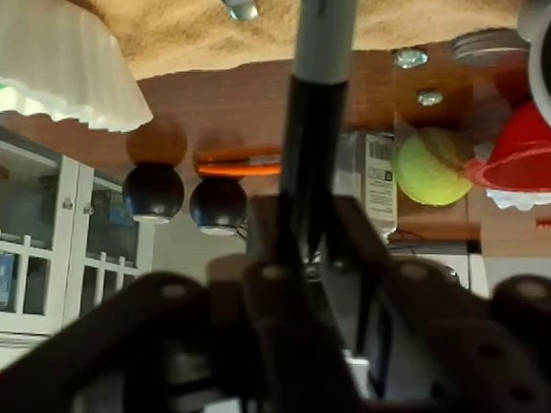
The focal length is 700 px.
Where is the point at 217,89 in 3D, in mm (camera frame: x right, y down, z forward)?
(-43, -85, 508)

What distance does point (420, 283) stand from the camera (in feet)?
0.421

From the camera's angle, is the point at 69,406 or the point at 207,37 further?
the point at 207,37

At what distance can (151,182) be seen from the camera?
0.727 meters

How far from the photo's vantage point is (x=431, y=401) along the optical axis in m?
0.102

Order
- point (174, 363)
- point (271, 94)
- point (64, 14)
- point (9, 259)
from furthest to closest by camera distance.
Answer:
point (9, 259) → point (271, 94) → point (64, 14) → point (174, 363)

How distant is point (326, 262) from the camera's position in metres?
0.160

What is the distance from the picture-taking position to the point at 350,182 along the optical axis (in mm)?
602

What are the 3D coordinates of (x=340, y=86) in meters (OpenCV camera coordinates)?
(0.013, -0.024, 0.141)

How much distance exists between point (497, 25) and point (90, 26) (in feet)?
0.702

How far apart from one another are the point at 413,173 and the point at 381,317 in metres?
0.454

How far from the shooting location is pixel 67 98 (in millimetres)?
313

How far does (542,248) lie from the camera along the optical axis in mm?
1209

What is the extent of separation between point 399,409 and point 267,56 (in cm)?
34.6

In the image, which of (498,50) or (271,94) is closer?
(498,50)

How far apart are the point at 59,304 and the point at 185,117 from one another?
186.5 centimetres

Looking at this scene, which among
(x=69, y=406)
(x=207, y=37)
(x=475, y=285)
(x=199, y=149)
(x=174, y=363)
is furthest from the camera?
(x=475, y=285)

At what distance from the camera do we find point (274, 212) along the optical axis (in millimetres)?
155

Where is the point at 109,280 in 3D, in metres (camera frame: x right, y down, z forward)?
(-0.627, 0.280, 2.615)

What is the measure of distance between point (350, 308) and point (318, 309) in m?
0.031

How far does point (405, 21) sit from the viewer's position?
379 millimetres

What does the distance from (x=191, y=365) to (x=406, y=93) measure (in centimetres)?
41.9

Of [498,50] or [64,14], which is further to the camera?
[498,50]
